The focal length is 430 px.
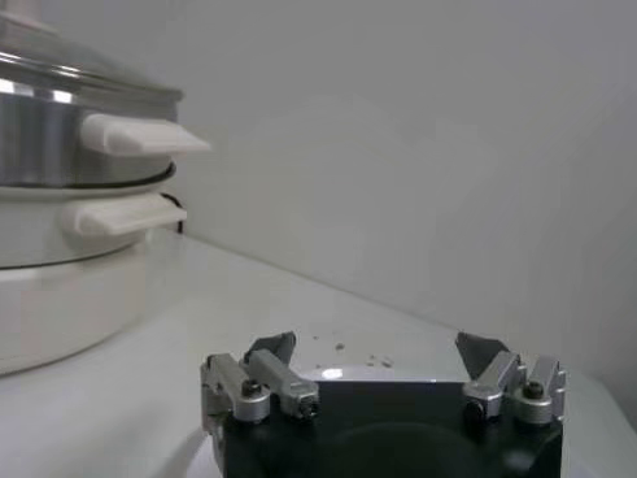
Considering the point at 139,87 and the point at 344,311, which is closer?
the point at 139,87

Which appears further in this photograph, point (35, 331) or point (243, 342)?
point (243, 342)

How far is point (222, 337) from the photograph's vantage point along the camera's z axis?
0.446 metres

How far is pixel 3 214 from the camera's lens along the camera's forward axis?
280 millimetres

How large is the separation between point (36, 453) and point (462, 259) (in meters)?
0.469

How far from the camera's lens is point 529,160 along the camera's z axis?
0.498 metres

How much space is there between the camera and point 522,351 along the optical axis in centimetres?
54.8

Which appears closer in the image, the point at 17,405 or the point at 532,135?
the point at 17,405

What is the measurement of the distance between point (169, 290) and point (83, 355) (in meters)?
0.146

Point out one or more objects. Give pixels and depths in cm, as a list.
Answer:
- steamer [42, 143]: 27.7 cm

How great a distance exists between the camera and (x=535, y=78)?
0.478 metres

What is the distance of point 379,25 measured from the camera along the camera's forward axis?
0.532 meters

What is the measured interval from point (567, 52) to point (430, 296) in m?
0.342

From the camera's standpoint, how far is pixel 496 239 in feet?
1.744

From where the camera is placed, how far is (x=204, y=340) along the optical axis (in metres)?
0.431

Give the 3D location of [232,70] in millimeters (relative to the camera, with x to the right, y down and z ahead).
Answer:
(-119, -237, 612)

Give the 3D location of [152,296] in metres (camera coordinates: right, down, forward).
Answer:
(-0.183, 0.064, 0.490)

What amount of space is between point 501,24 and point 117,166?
1.446 feet
